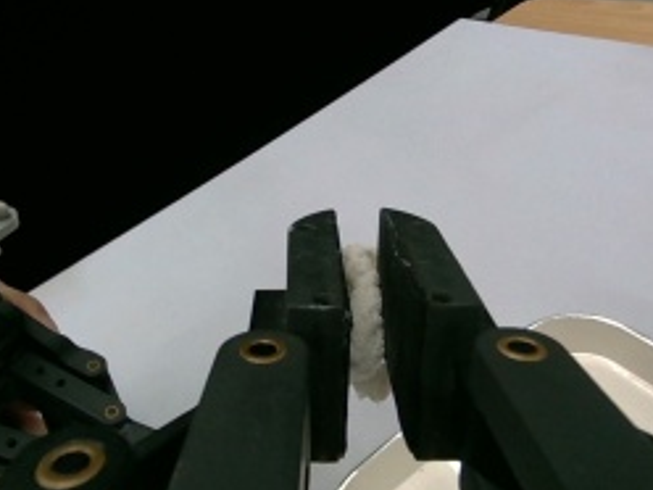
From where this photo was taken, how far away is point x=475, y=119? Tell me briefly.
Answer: Somewhere near 42.9cm.
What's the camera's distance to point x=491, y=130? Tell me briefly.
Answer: Roughly 41.1cm from the viewpoint.
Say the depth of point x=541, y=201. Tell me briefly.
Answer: About 33.8cm from the camera.
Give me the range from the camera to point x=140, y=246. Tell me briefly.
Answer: Maybe 47.6cm.
